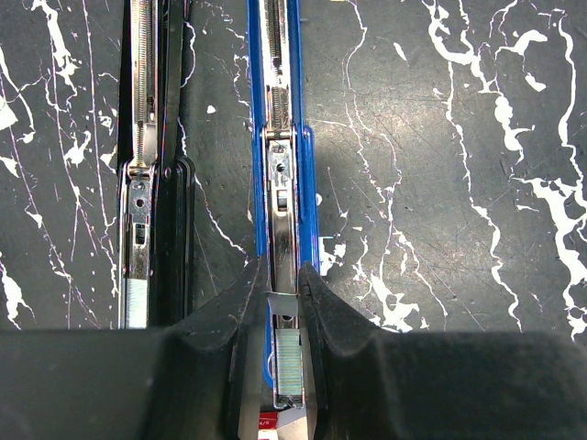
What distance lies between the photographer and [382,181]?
0.631ft

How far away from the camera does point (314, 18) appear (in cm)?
18.3

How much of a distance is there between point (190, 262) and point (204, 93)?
94 millimetres

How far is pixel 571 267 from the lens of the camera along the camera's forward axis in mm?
191

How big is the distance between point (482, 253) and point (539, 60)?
0.331 ft

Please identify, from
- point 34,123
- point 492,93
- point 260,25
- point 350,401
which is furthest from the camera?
point 34,123

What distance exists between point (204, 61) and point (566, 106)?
18.7cm

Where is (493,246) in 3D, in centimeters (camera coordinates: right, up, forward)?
(11.2, -1.3, 19.3)

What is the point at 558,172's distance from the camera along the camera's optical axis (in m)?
0.185

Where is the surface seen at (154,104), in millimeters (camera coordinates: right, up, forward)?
(-63, 57, 171)

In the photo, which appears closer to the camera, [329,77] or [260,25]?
[260,25]

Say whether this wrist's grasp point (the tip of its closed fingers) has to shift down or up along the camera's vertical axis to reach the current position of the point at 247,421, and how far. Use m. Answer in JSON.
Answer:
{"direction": "down", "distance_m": 0.024}

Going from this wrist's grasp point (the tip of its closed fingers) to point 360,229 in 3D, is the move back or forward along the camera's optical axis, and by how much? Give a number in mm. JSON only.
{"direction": "forward", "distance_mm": 48}

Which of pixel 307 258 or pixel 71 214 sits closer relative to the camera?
pixel 307 258

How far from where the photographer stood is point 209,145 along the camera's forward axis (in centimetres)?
19.7

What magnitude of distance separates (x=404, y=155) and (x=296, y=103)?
2.57 inches

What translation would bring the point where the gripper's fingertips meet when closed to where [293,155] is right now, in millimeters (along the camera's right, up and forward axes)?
(5, 50, 17)

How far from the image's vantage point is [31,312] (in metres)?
0.221

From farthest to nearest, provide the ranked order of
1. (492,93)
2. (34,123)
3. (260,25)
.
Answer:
1. (34,123)
2. (492,93)
3. (260,25)

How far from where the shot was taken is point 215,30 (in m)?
0.187

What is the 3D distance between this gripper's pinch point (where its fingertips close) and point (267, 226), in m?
0.034

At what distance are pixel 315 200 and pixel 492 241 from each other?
0.099 m

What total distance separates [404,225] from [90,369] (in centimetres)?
18.3

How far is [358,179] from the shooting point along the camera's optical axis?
193 mm

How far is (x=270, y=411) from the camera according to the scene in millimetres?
218

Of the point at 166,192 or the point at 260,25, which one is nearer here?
the point at 260,25

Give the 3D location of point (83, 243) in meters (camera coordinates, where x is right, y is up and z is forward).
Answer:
(-0.121, -0.012, 0.211)
